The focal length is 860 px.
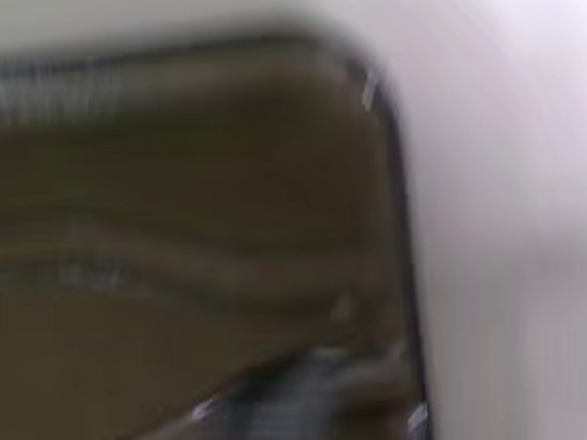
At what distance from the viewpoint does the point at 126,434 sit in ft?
0.345

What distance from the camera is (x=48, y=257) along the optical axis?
0.106 metres

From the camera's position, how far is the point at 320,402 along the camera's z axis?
0.283 ft

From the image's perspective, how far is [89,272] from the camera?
106mm

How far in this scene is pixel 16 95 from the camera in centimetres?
10.9

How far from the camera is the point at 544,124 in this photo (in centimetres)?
10.7

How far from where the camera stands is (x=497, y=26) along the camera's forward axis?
0.108 metres
